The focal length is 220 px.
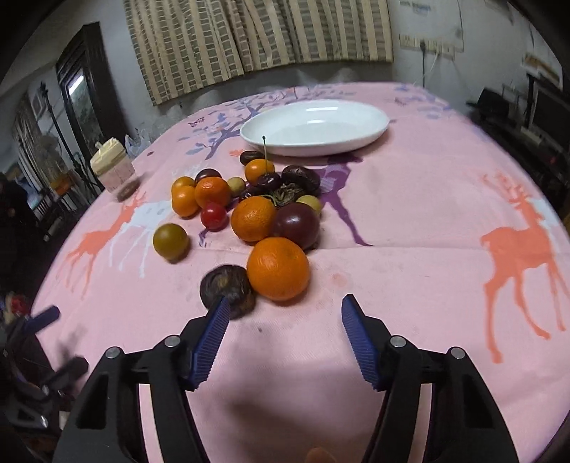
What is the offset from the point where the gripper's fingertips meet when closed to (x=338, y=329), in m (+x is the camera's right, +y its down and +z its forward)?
(0.033, 0.021, 0.006)

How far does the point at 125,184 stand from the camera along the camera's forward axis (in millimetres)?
344

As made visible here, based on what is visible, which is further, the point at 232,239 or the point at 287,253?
the point at 232,239

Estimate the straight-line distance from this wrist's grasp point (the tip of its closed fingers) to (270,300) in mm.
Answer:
36

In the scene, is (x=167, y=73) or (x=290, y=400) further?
(x=167, y=73)

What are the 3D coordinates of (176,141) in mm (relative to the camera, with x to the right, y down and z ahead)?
(-301, -275, 500)

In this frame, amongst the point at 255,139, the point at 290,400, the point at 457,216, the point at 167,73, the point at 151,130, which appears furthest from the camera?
the point at 151,130

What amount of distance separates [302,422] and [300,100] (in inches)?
25.91

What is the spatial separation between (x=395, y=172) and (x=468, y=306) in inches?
7.16

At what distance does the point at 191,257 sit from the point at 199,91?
4.365 feet

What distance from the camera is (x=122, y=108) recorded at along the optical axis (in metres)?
1.098

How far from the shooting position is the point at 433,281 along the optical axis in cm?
13.9

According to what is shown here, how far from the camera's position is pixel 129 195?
35.5cm

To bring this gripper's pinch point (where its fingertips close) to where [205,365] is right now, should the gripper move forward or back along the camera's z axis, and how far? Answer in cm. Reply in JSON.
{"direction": "back", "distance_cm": 5.5}

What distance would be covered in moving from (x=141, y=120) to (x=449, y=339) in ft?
6.230

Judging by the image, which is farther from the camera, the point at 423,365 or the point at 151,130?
the point at 151,130

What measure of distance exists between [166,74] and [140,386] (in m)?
1.432

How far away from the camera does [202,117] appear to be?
61.4cm

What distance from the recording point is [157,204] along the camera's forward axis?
0.990 feet

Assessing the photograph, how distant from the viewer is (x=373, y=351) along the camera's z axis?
7.0cm

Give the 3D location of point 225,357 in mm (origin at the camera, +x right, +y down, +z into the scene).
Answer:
(-43, 81, 135)

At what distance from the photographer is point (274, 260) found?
14.2cm

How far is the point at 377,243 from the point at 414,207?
0.219 feet

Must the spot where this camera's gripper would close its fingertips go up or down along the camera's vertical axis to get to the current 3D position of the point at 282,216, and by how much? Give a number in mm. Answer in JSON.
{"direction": "up", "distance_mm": 58}

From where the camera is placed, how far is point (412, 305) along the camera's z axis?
5.23 inches

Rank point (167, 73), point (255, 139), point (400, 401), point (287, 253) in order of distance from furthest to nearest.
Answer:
point (167, 73) → point (255, 139) → point (287, 253) → point (400, 401)

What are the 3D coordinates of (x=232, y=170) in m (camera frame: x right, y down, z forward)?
(-0.080, -0.108, 0.310)
